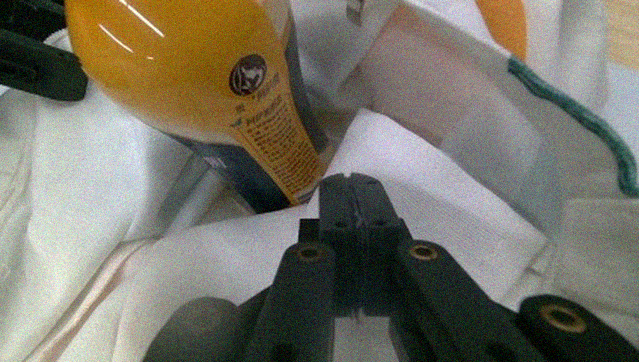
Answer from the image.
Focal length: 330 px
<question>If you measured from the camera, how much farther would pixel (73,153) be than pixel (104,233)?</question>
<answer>About 0.028 meters</answer>
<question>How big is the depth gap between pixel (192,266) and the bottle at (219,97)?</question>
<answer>About 0.040 meters</answer>
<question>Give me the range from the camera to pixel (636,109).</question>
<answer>About 0.175 meters</answer>
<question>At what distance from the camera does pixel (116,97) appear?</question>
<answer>About 0.084 meters</answer>
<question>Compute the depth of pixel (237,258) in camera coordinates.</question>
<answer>About 0.128 meters</answer>
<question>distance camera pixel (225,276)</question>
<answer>About 0.124 meters</answer>
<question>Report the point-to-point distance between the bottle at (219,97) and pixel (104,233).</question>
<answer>About 0.106 meters</answer>
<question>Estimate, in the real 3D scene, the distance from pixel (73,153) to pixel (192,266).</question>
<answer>About 0.111 meters</answer>
